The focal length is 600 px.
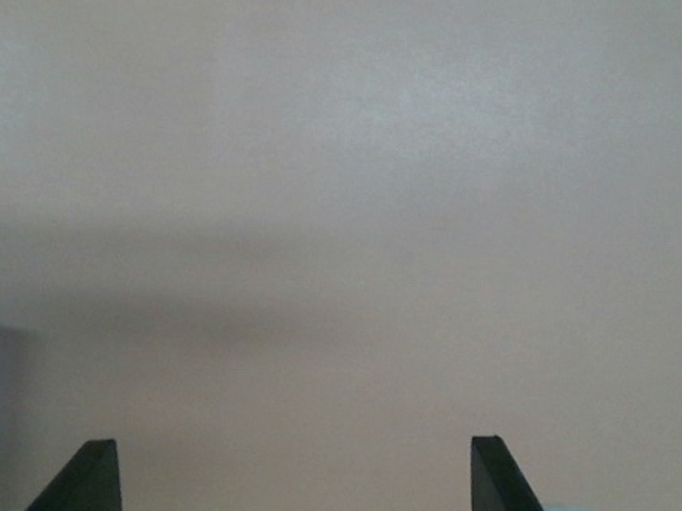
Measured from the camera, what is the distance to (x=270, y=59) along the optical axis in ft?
1.94

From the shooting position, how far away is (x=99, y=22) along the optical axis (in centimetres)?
58.2

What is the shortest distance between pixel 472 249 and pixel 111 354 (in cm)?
39.9

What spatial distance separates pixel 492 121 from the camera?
0.61 meters

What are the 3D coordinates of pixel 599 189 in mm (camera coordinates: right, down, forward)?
(269, -69, 620)

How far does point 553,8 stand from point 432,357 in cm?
38.0

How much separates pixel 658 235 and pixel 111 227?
57.3 centimetres

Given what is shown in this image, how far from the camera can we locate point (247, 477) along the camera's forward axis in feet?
2.18

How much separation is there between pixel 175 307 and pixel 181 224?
0.292ft

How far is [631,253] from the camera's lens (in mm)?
632

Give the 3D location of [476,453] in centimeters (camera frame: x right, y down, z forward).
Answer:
(3.4, 5.0, 15.3)

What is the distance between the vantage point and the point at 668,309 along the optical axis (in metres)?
0.64

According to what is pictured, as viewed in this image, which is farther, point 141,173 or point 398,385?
point 398,385

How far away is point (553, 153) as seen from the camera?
613mm

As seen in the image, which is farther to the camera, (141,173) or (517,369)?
(517,369)

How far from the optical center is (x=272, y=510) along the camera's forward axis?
67.0 centimetres

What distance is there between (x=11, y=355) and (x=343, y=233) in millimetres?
378

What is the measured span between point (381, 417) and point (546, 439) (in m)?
0.18

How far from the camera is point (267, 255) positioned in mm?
624

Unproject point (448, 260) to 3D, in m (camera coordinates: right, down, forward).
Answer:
(0.112, 0.004, 0.629)

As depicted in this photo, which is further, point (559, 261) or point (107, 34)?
point (559, 261)
